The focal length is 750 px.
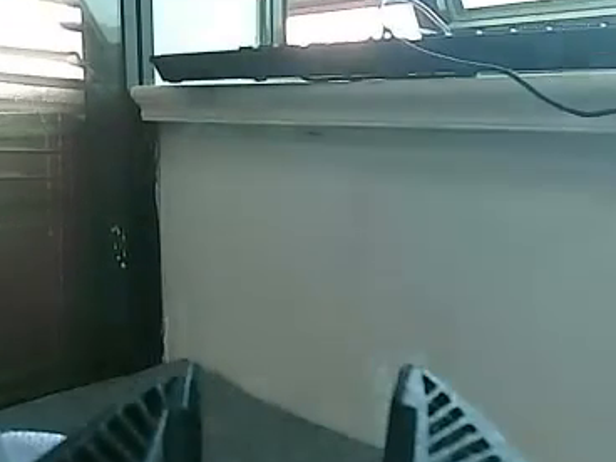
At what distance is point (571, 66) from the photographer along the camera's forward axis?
0.414m

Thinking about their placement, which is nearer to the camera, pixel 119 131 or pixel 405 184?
pixel 405 184

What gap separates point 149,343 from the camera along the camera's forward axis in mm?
770

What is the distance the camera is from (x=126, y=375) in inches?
29.35

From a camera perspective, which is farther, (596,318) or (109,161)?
(109,161)

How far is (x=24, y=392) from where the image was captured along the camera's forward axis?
690 millimetres

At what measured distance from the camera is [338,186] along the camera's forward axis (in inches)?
23.15

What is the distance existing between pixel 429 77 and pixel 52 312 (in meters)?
0.429

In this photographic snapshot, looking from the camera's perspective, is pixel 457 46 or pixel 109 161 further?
pixel 109 161

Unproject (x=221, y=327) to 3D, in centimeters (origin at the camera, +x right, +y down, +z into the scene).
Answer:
(-8.2, 9.1, 70.8)

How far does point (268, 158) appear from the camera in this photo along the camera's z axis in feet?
2.106

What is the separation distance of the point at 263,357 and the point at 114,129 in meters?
0.259

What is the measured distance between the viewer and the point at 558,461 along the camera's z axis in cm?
47.8

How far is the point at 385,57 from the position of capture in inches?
19.23

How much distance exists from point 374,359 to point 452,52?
9.43 inches

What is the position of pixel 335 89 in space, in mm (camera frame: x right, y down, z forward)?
(20, -101, 541)

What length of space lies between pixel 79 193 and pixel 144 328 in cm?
15.7

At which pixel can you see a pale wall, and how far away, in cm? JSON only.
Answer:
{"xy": [508, 277], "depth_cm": 49.2}
